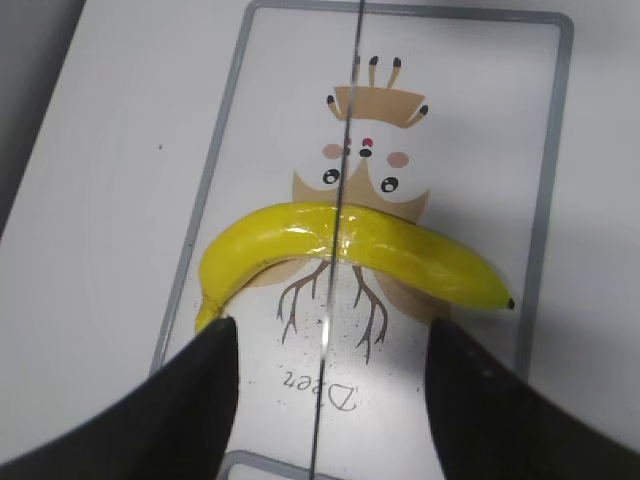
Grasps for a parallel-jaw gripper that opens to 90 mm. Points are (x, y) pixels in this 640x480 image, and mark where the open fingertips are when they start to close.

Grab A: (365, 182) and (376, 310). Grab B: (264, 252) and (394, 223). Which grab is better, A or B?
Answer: A

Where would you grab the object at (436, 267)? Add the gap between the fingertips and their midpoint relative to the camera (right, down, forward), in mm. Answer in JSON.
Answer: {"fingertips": [[336, 191], [341, 287]], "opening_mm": 60, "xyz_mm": [10, 8, 299]}

